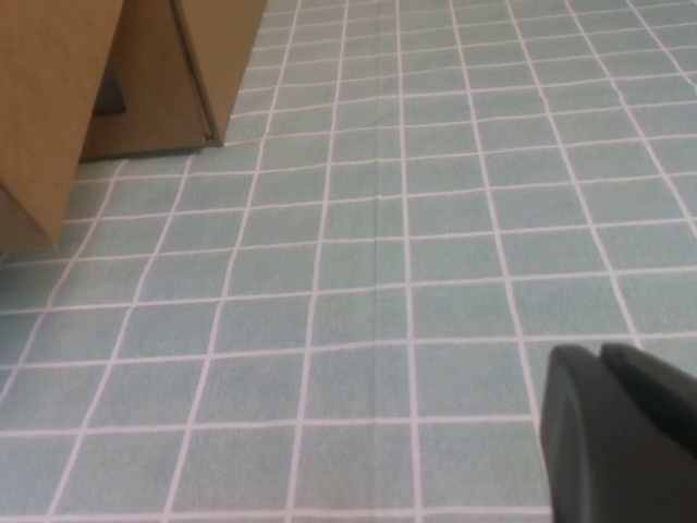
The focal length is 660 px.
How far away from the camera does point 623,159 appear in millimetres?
389

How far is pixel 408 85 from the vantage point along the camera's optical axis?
1.630ft

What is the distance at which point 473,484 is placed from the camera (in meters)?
0.246

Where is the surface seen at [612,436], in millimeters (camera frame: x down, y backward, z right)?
(19, -73, 30)

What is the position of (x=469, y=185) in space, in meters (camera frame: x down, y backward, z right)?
(-0.049, -0.389, 0.077)

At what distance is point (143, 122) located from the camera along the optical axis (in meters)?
0.444

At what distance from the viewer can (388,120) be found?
46.0 cm

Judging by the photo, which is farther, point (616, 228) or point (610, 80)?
point (610, 80)

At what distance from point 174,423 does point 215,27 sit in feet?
0.972

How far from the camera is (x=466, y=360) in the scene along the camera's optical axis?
29.0 centimetres

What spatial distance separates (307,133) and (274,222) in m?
0.103

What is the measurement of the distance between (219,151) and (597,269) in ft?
0.857

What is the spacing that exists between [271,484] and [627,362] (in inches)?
7.22

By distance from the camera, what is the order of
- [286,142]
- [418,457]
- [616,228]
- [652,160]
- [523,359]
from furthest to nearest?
1. [286,142]
2. [652,160]
3. [616,228]
4. [523,359]
5. [418,457]

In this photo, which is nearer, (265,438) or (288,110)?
(265,438)

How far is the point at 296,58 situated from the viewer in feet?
1.838

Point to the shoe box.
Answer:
[54,98]

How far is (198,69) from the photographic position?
0.424 metres
